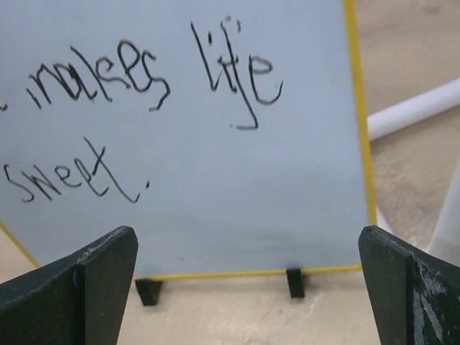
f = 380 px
To be level with the whiteboard @ (72, 90), the gripper must still advance 147 mm.
The lateral shift required before the jaws line up with the whiteboard @ (72, 90) is 122 mm left.
